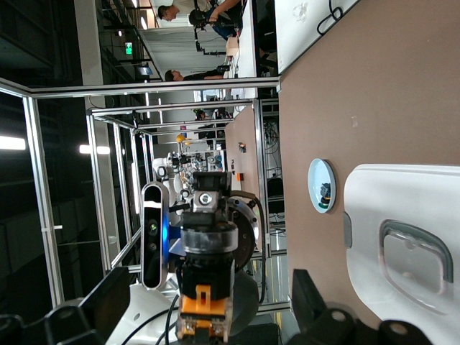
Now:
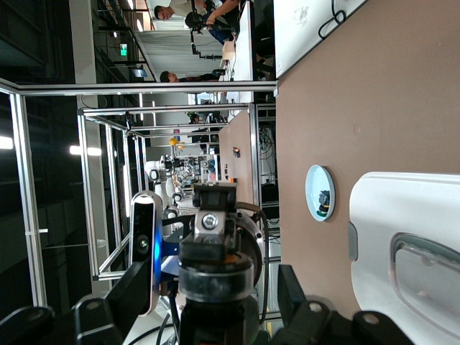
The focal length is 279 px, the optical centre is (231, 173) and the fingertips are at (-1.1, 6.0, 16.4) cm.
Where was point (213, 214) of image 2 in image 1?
[208, 193]
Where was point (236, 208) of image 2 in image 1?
[233, 195]
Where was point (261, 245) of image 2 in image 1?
[257, 228]
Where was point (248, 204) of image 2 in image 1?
[244, 192]
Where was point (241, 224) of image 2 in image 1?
[238, 209]
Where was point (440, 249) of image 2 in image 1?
[420, 234]
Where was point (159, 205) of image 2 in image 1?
[166, 195]
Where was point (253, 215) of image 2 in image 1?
[249, 202]
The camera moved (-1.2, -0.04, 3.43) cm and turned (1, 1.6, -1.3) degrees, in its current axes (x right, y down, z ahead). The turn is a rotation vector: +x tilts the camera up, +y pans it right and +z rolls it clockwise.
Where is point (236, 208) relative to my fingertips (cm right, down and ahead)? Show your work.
Same point in image 1: (233, 195)
Lens distortion: small, but the point shifts too little to triangulate reliably
Depth by eye: about 25.8 cm
Right of the camera = (x - centre x) * depth / focal length = (236 - 231) * 25.8 / 279 = 0.5 cm
Down from the camera = (y - centre y) * depth / focal length = (208 - 173) * 25.8 / 279 = 3.2 cm
Offset = (right, down, depth) - fingertips = (0.5, 3.2, 25.8) - (-1.1, 6.0, 16.4) = (1.6, -2.8, 9.4) cm
Is that point where the fingertips would close? no
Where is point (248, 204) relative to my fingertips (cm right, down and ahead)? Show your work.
Same point in image 1: (244, 192)
Lens distortion: small
Corrected for the turn = (244, 192) rotated by (-1, -1.6, 1.3) degrees = (236, 197)
Parallax in x = 236 - 248 = -12 px
Pixels from centre = 236 - 231 = 5 px
Depth = (focal length * move right - pixels from centre * move ahead) / parallax = (279 * (-1.2) - 5 * 3.43) / (-12) = (-334.8 - 17.15) / (-12) = -351.95 / (-12) = 29.3 cm
Right of the camera = (x - centre x) * depth / focal length = (248 - 231) * 29.3 / 279 = 1.8 cm
Down from the camera = (y - centre y) * depth / focal length = (204 - 173) * 29.3 / 279 = 3.3 cm
Offset = (right, down, depth) - fingertips = (1.8, 3.3, 29.3) - (-1.1, 6.0, 16.4) = (2.9, -2.7, 12.9) cm
Is that point where the fingertips would close? no
